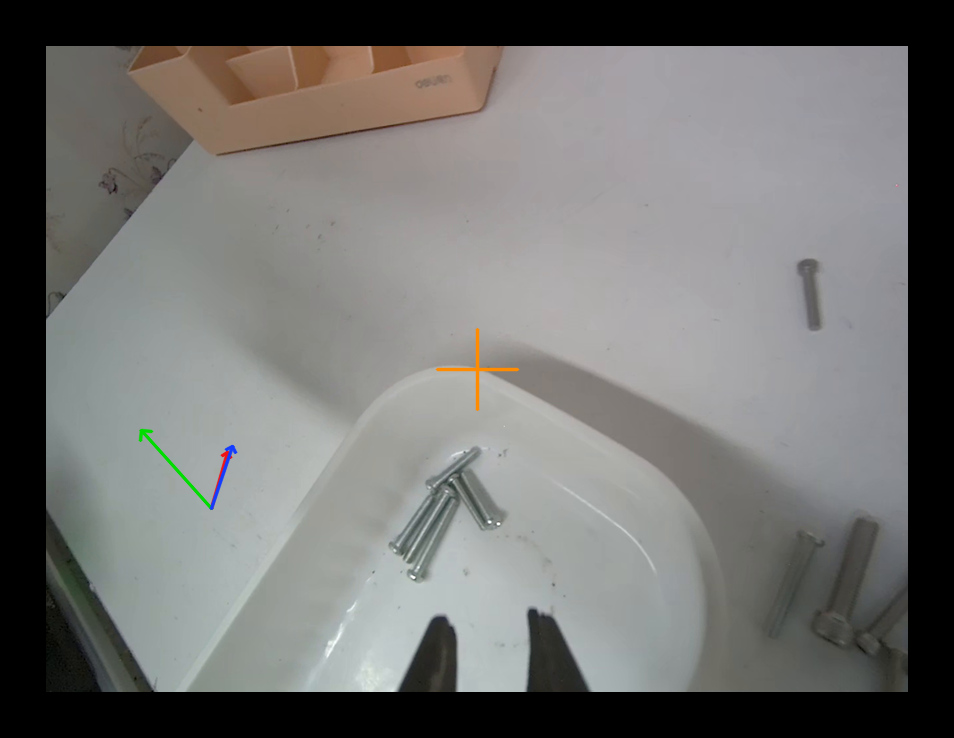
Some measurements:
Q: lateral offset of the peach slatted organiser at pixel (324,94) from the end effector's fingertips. My estimate is 135 mm left.
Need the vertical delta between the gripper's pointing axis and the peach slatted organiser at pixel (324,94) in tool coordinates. A correction of 127 mm up.
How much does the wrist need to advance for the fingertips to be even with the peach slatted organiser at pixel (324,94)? About 382 mm.
